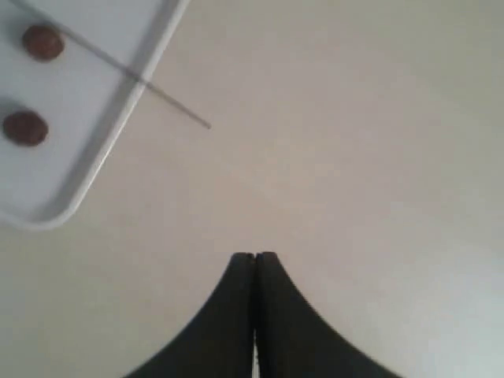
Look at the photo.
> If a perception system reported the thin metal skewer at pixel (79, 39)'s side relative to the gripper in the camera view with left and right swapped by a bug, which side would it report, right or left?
Right
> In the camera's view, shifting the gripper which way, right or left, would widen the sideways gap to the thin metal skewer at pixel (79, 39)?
Right
